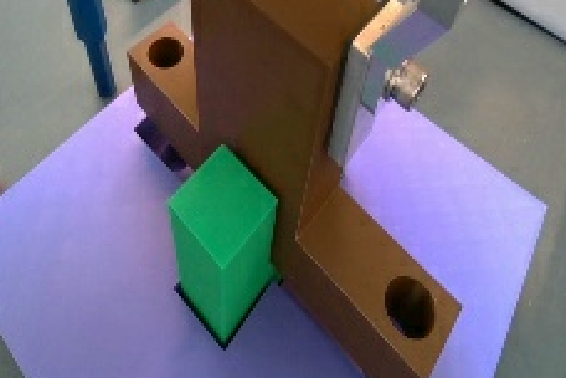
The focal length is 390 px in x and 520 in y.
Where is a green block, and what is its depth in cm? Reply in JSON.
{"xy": [224, 217], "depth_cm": 14.4}
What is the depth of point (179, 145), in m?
0.214
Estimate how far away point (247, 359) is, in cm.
17.3
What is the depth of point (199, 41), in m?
0.153
